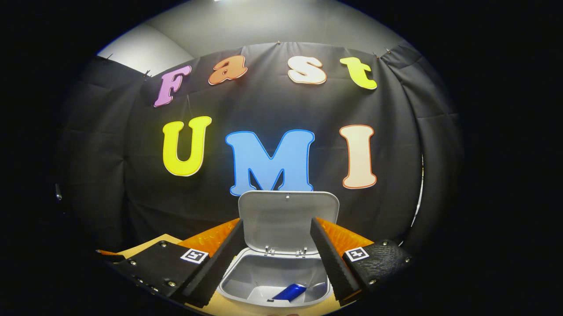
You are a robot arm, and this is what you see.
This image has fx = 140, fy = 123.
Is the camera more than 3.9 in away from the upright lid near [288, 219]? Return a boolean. True
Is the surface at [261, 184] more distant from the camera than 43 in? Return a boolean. False
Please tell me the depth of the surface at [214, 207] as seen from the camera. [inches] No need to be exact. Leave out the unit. 21
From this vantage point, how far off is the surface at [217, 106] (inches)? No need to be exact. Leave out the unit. 21
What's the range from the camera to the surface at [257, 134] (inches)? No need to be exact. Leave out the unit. 21
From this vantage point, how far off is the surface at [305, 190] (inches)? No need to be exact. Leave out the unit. 20
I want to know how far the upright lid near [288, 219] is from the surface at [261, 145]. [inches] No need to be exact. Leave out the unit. 14
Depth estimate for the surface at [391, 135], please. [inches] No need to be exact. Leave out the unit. 19
